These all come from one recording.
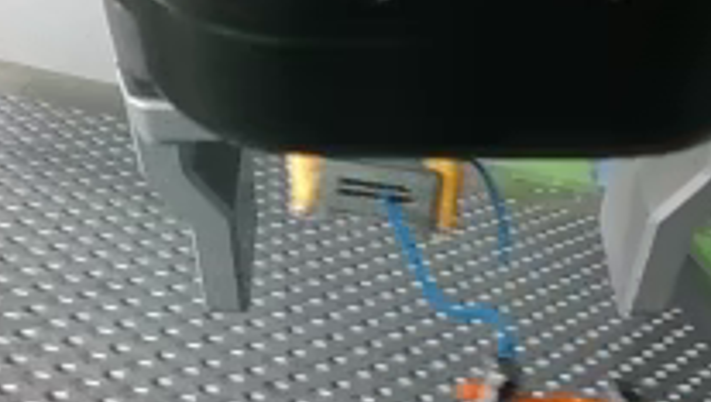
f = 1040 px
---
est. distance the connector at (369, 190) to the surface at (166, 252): 19.3 centimetres.
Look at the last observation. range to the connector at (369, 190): 38.7 centimetres.
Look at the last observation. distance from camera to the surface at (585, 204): 76.6 centimetres.
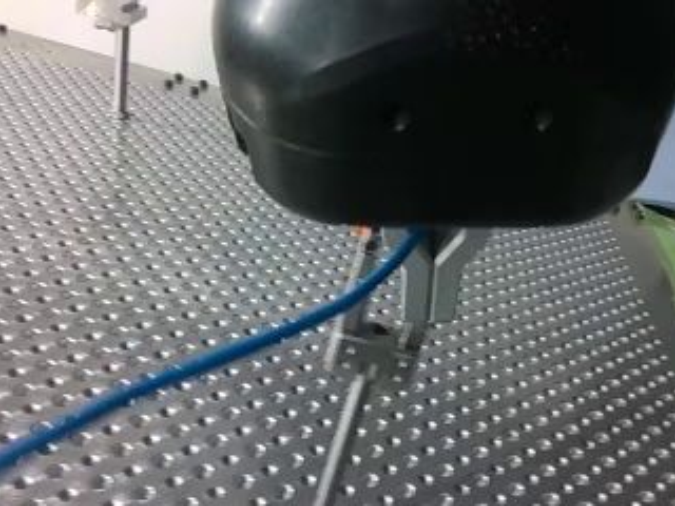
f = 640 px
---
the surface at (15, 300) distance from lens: 39.1 centimetres.
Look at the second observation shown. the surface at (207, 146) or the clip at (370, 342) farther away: The surface at (207, 146).
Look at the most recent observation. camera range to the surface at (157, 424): 33.0 centimetres.
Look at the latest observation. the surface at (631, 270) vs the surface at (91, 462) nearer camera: The surface at (91, 462).
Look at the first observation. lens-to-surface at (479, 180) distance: 75.6 centimetres.
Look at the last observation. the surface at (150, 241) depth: 47.3 centimetres.
